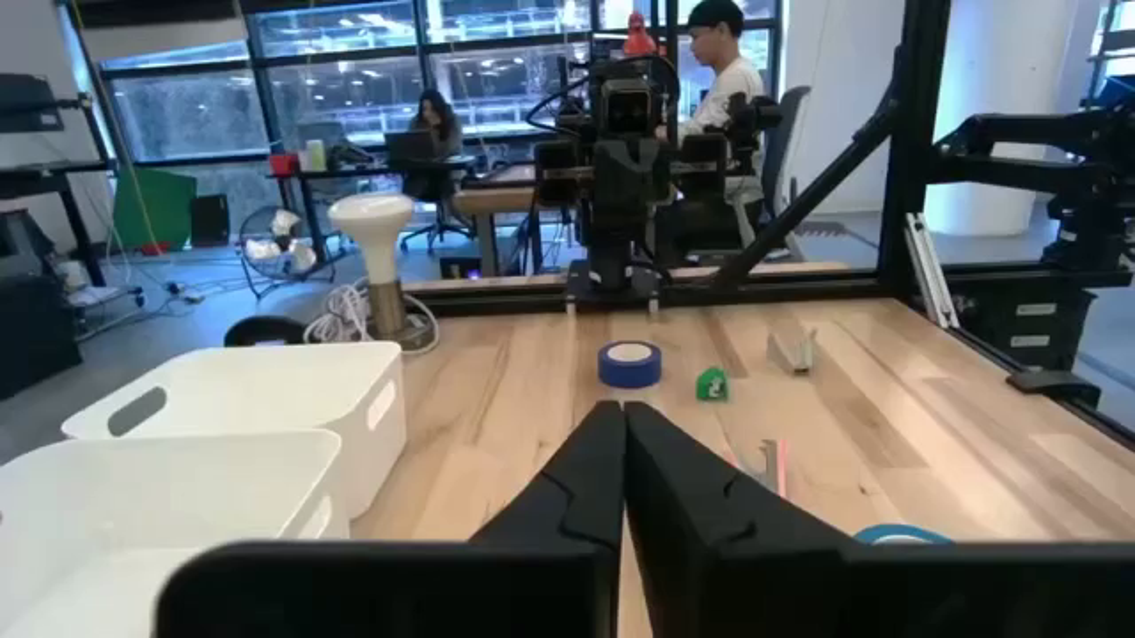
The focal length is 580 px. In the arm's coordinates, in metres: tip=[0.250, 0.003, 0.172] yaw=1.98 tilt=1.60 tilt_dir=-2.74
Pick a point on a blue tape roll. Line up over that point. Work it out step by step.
Blue tape roll: pixel (628, 357)
Spot straight below the gripper: below the image
Offset right in the image: about 0.035 m
Offset up in the image: about 0.421 m
Image right, in the arm's axes = (cos(yaw), sin(yaw)) = (cos(1.98), sin(1.98)) = (-0.398, 0.917)
Image up, in the arm's axes = (-sin(yaw), cos(yaw)) = (-0.917, -0.398)
Move = offset right * image right + offset up * image up = 0.035 * (-0.398, 0.917) + 0.421 * (-0.917, -0.398) = (-0.400, -0.135) m
New position = tip + move = (0.250, 0.003) + (-0.400, -0.135) = (-0.150, -0.132) m
Distance to move = sqrt((-0.400)^2 + (-0.135)^2) = 0.422 m
Lined up already (within 0.02 m)? 0.422 >= 0.02, so no
